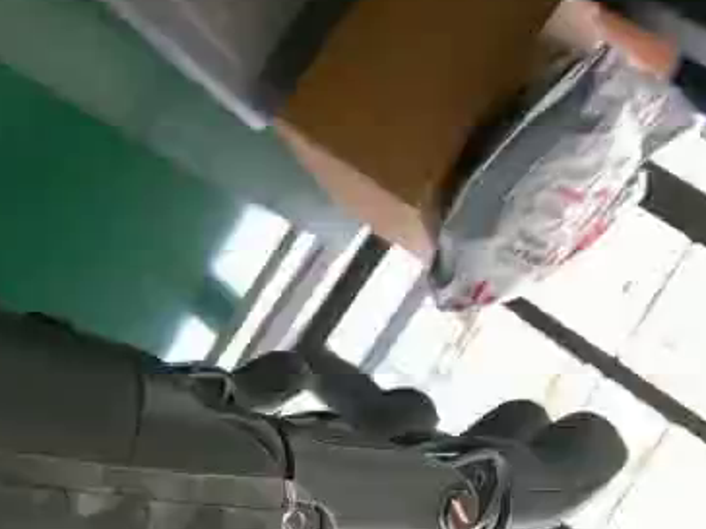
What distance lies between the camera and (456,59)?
1.526 ft

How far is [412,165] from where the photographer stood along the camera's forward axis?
0.474 metres

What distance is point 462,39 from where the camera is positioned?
0.464 metres

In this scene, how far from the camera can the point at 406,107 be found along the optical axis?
1.542ft

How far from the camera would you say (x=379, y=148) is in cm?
47.5

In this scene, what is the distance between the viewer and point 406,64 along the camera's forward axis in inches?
18.39

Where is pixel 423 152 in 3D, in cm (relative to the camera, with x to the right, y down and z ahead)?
(4.1, -6.4, 47.2)

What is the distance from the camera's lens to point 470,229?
1.556 ft

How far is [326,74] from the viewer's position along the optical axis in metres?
0.471

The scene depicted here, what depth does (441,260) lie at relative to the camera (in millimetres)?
485
